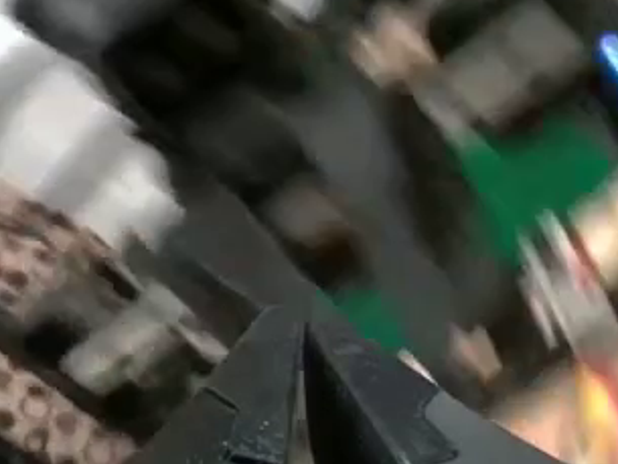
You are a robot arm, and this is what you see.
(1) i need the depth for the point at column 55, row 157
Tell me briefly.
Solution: Estimated at 347.2 centimetres.
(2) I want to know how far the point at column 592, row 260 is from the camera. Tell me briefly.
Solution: Roughly 75.3 centimetres.
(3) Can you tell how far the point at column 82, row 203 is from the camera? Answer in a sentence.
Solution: I'd say 348.2 centimetres.
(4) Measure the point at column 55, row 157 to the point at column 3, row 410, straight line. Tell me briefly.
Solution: roughly 145.0 centimetres
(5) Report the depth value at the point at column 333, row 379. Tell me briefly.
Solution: 8.2 centimetres.
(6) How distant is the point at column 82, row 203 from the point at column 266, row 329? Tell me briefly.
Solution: roughly 360.7 centimetres
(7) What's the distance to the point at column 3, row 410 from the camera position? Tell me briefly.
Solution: About 258.0 centimetres.
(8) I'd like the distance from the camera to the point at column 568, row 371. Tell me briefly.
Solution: Close to 67.4 centimetres.
